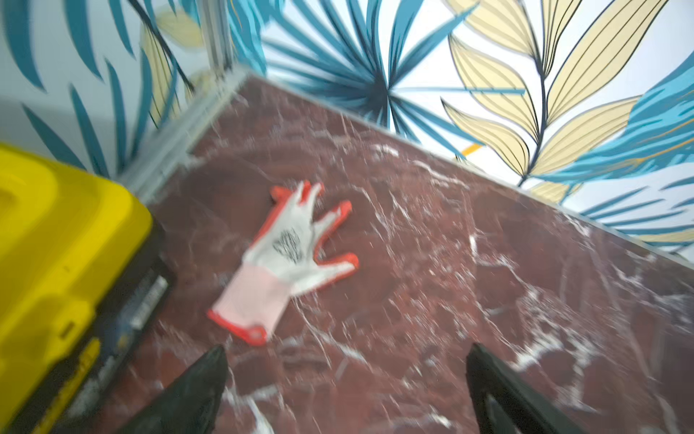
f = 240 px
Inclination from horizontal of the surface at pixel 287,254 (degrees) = 23
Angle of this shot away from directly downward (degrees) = 33
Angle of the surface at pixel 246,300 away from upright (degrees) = 76
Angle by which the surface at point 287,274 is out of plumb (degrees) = 79
